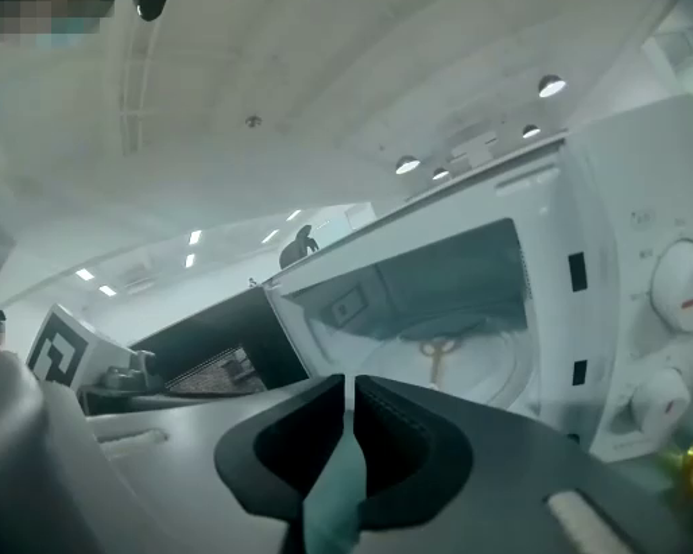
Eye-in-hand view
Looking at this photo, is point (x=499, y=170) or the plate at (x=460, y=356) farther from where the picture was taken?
the plate at (x=460, y=356)
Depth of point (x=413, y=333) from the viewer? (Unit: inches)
about 14.7 inches
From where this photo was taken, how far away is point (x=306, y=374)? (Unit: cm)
about 29.4 centimetres
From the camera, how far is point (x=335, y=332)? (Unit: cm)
about 37.0 centimetres
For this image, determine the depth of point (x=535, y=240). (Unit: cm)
about 9.0 centimetres
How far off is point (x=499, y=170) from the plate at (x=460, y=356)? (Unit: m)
about 0.246 metres
